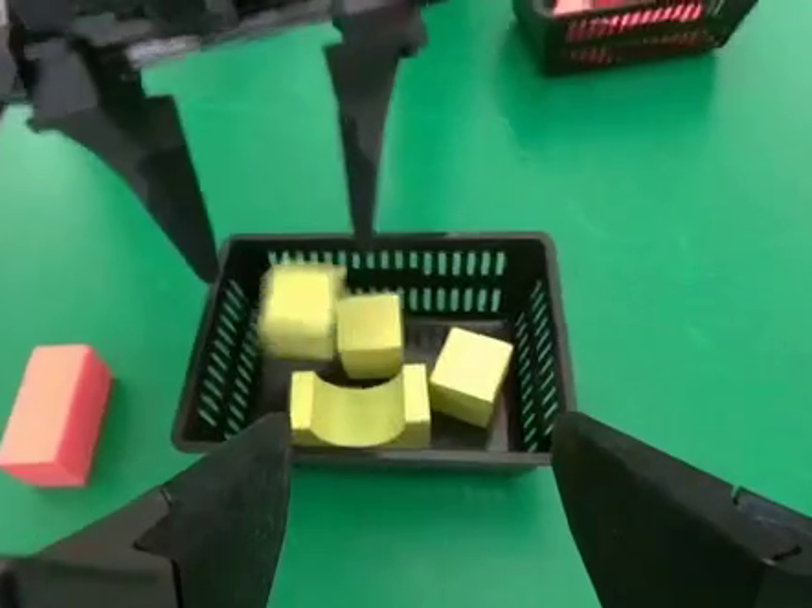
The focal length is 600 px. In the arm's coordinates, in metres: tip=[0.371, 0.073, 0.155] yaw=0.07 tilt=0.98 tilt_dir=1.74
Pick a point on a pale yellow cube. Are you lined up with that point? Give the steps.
Pale yellow cube: at (469, 370)
Spot straight below the gripper: (453, 604)
Gap right in the picture: about 0.014 m
Gap up in the picture: about 0.086 m
Picture right, in the arm's axes = (cos(yaw), sin(yaw)) = (cos(0.07), sin(0.07)) = (0.998, 0.070)
Picture up, in the arm's axes = (-sin(yaw), cos(yaw)) = (-0.070, 0.998)
Move = gap right * picture right + gap up * picture up = 0.014 * (0.998, 0.070) + 0.086 * (-0.070, 0.998) = (0.008, 0.087) m
Target = tip + move = (0.371, 0.073) + (0.008, 0.087) = (0.379, 0.160) m
Distance to move = sqrt(0.008^2 + 0.087^2) = 0.087 m
Lined up (within 0.02 m)? 0.087 >= 0.02, so no
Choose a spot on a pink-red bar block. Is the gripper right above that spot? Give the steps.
Pink-red bar block: at (57, 412)
Spot straight below the gripper: (453, 604)
Gap right in the picture: about -0.167 m
Gap up in the picture: about 0.075 m
Picture right, in the arm's axes = (cos(yaw), sin(yaw)) = (cos(0.07), sin(0.07)) = (0.998, 0.070)
Picture up, in the arm's axes = (-sin(yaw), cos(yaw)) = (-0.070, 0.998)
Move = gap right * picture right + gap up * picture up = -0.167 * (0.998, 0.070) + 0.075 * (-0.070, 0.998) = (-0.172, 0.063) m
Target = tip + move = (0.371, 0.073) + (-0.172, 0.063) = (0.199, 0.136) m
Distance to move = sqrt((-0.172)^2 + 0.063^2) = 0.183 m
Lined up (within 0.02 m)? 0.183 >= 0.02, so no
